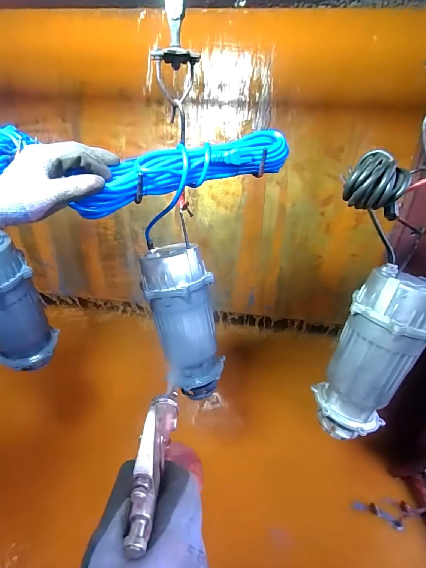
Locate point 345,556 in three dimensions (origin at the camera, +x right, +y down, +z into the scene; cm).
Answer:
(37.2, 76.3, 83.1)

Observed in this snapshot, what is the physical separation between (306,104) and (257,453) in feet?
4.354

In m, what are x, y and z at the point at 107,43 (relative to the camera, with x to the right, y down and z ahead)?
(-0.411, -0.934, 1.153)

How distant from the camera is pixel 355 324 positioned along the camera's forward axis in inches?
22.77

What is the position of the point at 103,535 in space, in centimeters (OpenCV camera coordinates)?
(-7.9, 18.1, 21.3)

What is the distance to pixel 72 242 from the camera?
1.448 metres

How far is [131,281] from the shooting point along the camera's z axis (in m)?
1.542

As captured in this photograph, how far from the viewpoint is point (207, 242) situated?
137.5cm

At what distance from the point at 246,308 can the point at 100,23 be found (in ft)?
4.211

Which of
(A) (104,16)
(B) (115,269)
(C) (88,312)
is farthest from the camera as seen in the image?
(C) (88,312)

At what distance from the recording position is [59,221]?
4.529 ft

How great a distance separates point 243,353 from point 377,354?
1.183 m

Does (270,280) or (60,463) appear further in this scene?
(270,280)

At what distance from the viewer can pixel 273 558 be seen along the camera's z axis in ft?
2.699

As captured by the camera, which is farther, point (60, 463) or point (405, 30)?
point (60, 463)

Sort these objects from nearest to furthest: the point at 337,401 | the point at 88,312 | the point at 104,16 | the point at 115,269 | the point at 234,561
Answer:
the point at 337,401 < the point at 234,561 < the point at 104,16 < the point at 115,269 < the point at 88,312

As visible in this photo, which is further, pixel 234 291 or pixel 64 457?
pixel 234 291

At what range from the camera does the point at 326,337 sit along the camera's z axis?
1701 mm

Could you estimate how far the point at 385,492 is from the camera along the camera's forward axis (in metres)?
1.006

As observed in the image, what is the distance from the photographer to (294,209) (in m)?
1.254

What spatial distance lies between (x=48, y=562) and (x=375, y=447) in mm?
1133

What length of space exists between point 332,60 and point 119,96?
78.7cm

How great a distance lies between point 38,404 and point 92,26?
1535 mm
